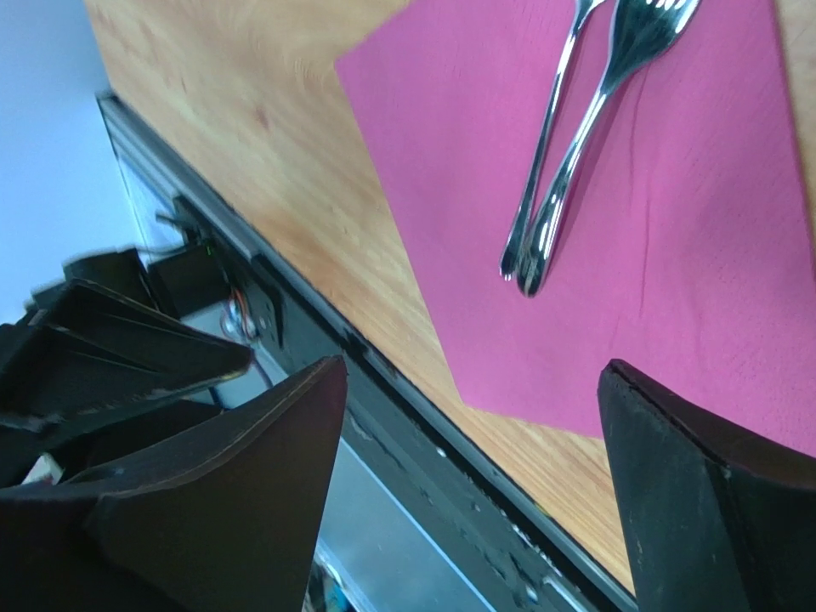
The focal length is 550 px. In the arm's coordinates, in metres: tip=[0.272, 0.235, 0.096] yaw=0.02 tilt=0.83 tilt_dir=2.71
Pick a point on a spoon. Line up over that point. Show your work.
Spoon: at (634, 26)
Going straight down, the gripper lands at: (630, 264)
Error right in the image: about -0.007 m
Error up in the image: about 0.078 m
Image right, in the arm's axes = (cos(yaw), sin(yaw)) = (cos(0.02), sin(0.02)) = (1.000, 0.020)
Image up, in the arm's axes = (-sin(yaw), cos(yaw)) = (-0.020, 1.000)
Move = error right * image right + error up * image up = -0.007 * (1.000, 0.020) + 0.078 * (-0.020, 1.000) = (-0.009, 0.078) m
New position = tip + move = (0.272, 0.235) + (-0.009, 0.078) = (0.263, 0.313) m
Distance to move = sqrt((-0.009)^2 + 0.078^2) = 0.079 m
Lined up already (within 0.02 m)? 0.079 >= 0.02, so no
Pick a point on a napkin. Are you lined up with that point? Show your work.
Napkin: at (679, 291)
Going straight down, the gripper lands at: (630, 264)
Error right in the image: about 0.020 m
Error up in the image: about -0.003 m
Image right, in the arm's axes = (cos(yaw), sin(yaw)) = (cos(0.02), sin(0.02)) = (1.000, 0.020)
Image up, in the arm's axes = (-sin(yaw), cos(yaw)) = (-0.020, 1.000)
Move = error right * image right + error up * image up = 0.020 * (1.000, 0.020) + (-0.003) * (-0.020, 1.000) = (0.020, -0.003) m
New position = tip + move = (0.272, 0.235) + (0.020, -0.003) = (0.292, 0.232) m
Distance to move = sqrt(0.020^2 + (-0.003)^2) = 0.02022 m
Lined up (within 0.02 m)? 0.02022 >= 0.02, so no
